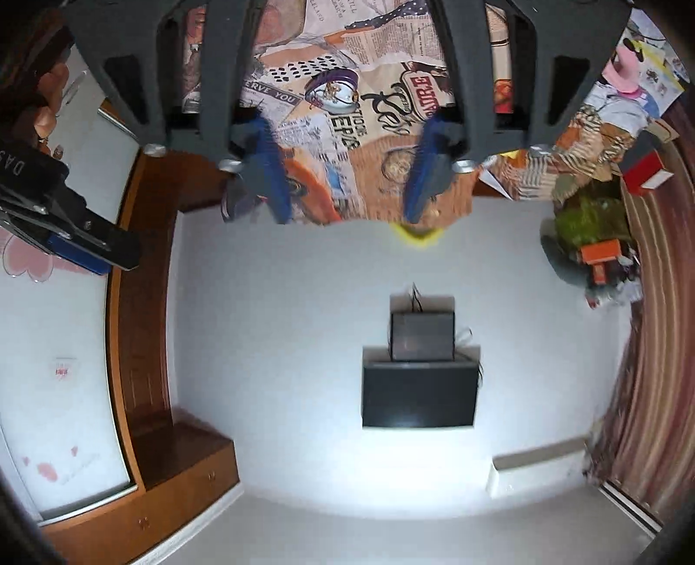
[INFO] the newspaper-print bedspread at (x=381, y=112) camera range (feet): 1.5
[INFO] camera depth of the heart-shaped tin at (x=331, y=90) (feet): 1.3
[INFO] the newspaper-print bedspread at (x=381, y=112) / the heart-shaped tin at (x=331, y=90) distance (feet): 0.4
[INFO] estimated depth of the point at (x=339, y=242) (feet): 5.8
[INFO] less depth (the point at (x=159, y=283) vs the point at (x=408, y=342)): point at (x=408, y=342)
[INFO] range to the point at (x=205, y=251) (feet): 6.6
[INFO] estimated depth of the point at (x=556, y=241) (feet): 4.5
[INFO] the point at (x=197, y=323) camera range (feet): 6.4
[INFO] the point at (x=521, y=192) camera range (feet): 3.2
